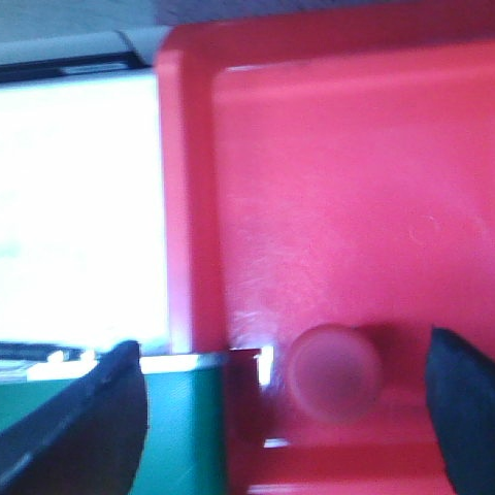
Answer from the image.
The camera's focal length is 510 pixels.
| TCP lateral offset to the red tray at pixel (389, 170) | Right 5.6 cm |
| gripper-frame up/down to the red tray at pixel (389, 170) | Up 0.6 cm |
